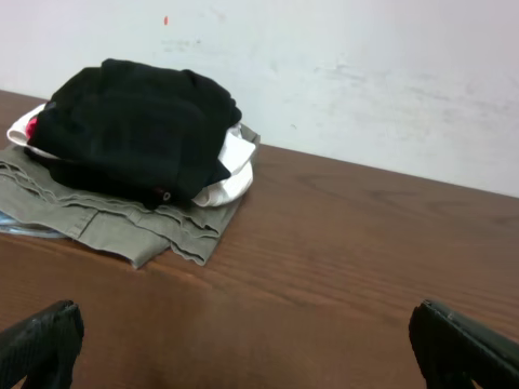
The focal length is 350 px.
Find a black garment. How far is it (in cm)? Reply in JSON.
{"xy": [136, 119], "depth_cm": 34.9}
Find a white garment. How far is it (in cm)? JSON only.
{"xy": [223, 192], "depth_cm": 37.6}
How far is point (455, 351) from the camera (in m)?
0.08
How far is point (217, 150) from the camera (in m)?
0.36
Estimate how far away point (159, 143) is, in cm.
33.8
